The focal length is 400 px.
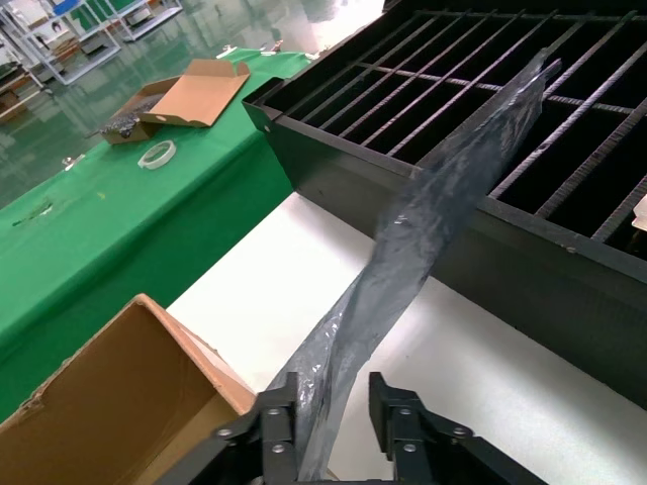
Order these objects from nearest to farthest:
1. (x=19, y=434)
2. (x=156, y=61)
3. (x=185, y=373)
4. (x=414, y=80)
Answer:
1. (x=19, y=434)
2. (x=185, y=373)
3. (x=414, y=80)
4. (x=156, y=61)

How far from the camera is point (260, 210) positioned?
0.905 metres

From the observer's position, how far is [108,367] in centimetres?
33.0

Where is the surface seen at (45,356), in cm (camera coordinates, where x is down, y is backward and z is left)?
(21.6, -73.2, 51.3)

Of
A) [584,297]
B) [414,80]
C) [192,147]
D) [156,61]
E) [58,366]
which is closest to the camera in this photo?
[584,297]

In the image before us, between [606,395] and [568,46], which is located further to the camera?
[568,46]

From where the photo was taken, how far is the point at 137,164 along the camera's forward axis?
3.144 ft

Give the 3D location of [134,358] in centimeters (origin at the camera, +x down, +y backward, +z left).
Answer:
(10.3, -34.4, 16.2)

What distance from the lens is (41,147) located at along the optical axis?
162.86 inches

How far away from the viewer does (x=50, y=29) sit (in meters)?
5.322

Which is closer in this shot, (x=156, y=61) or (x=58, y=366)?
(x=58, y=366)

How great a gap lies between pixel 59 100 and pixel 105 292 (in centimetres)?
560.9

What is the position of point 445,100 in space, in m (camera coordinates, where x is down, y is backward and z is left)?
(-0.154, -0.435, -0.137)

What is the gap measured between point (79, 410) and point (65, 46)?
6.793 metres

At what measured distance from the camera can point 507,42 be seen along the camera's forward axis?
456 millimetres

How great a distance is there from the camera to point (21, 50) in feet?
16.772

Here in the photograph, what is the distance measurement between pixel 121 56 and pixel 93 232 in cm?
577.1

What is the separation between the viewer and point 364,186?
401 millimetres

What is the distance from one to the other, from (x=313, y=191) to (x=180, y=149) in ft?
1.727

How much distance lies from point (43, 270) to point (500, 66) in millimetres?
862

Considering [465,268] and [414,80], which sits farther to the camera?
[414,80]

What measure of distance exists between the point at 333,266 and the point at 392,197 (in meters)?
0.150

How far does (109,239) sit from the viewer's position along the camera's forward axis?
76.8cm
